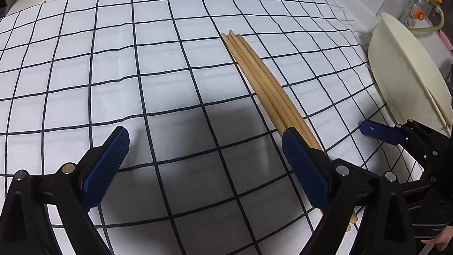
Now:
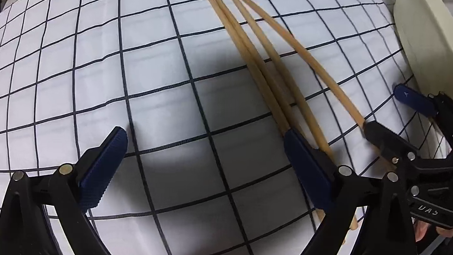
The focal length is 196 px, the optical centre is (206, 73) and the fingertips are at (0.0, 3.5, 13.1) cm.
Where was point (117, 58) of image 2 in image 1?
[134, 81]
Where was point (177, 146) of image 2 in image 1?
[190, 158]
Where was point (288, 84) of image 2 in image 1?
[278, 111]
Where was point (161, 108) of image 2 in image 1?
[176, 126]
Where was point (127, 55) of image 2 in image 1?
[144, 79]
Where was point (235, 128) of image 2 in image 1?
[238, 145]
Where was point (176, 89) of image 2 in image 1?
[188, 111]
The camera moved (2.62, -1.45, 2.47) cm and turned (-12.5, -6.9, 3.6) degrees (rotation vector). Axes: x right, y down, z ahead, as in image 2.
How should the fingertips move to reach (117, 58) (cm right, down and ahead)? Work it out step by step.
Match in image 1: (134, 81)
Lens distortion: too large to triangulate
Depth by eye ≈ 14.1 cm
Right of the camera ≈ -6.9 cm
Down from the camera ≈ -1.2 cm
Offset = (right, down, depth) - fingertips = (-6.9, -1.2, 14.1) - (0.0, 3.5, 13.1) = (-6.9, -4.7, 1.0) cm
Would closing now pinch that exact spot? no
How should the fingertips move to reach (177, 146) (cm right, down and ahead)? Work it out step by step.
Match in image 1: (190, 158)
Lens distortion: small
With the camera's turn undone = (190, 158) rotated by (12.5, 6.9, -3.6) degrees = (218, 111)
Parallax in x = 218 - 177 = 41 px
Pixels from centre = 218 - 206 = 12 px
Depth = (focal length * move right - pixels from centre * move ahead) / parallax = (196 * 2.62 - 12 * 2.47) / 41 = (513.52 - 29.64) / 41 = 483.88 / 41 = 11.8 cm
Right of the camera ≈ -1.8 cm
Down from the camera ≈ 4.6 cm
Offset = (right, down, depth) - fingertips = (-1.8, 4.6, 11.8) - (0.0, 3.5, 13.1) = (-1.8, 1.1, -1.3) cm
Would closing now pinch that exact spot? yes
